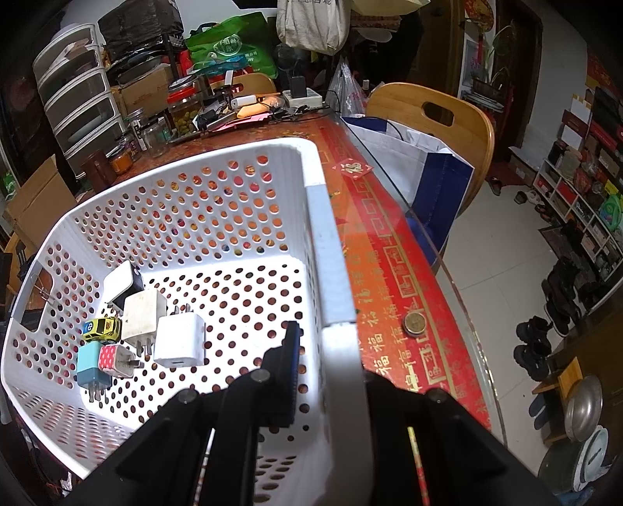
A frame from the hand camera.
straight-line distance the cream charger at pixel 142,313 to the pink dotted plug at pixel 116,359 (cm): 5.3
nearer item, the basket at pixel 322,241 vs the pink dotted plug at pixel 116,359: basket
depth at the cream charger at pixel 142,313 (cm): 17.8
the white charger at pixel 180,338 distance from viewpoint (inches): 6.5
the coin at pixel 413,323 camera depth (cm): 19.0
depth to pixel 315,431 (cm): 13.7
